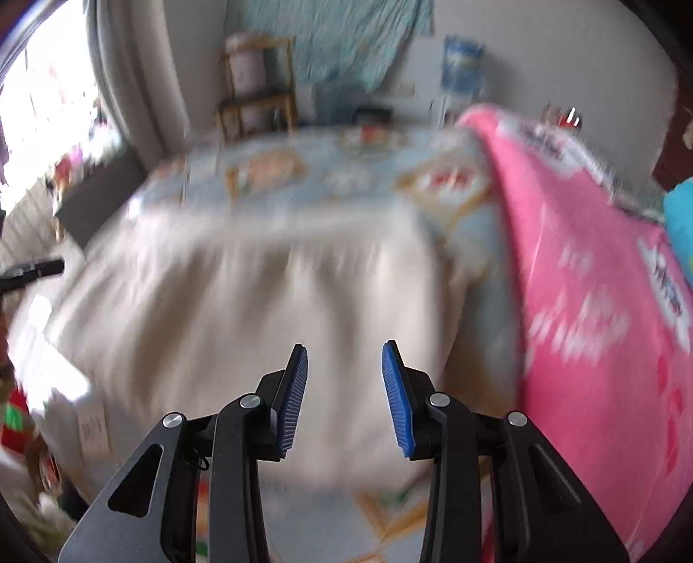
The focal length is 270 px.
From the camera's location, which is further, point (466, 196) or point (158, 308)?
point (466, 196)

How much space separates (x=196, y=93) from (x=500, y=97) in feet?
6.904

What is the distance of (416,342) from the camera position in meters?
0.189

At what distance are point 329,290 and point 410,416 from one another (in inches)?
6.23

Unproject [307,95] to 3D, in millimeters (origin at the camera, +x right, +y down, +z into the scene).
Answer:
(-275, -1363, 1530)

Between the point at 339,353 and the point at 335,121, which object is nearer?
the point at 339,353

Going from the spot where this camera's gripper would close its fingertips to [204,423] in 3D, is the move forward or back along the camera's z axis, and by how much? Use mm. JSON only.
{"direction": "back", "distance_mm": 59}

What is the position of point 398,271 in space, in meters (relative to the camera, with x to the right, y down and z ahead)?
(0.046, -0.015, 0.231)

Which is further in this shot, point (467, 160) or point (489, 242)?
point (467, 160)

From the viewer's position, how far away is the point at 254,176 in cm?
40.2

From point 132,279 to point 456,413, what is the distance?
0.335 meters

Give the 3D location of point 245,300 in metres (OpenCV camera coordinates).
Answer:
(-0.087, 0.010, 0.223)

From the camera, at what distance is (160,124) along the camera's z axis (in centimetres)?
121.1

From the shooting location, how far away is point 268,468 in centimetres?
14.1

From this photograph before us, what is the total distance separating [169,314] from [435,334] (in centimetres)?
22.4

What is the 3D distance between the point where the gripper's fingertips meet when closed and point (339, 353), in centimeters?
6.4

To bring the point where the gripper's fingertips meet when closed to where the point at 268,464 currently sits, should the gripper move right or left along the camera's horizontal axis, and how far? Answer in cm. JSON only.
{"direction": "left", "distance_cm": 5.2}

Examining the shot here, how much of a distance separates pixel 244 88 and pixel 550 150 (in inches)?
72.82

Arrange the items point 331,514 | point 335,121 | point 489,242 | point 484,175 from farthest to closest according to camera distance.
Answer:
1. point 335,121
2. point 484,175
3. point 489,242
4. point 331,514

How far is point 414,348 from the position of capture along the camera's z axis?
187mm

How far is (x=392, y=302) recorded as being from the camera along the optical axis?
0.214 metres

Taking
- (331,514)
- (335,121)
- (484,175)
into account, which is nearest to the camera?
(331,514)

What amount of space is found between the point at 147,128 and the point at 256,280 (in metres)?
1.814

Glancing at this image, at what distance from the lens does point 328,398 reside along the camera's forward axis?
17.2 cm

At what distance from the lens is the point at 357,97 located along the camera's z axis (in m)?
1.547

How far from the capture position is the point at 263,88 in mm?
1198

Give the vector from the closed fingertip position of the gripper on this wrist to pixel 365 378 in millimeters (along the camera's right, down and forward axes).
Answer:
(12, 25, 50)
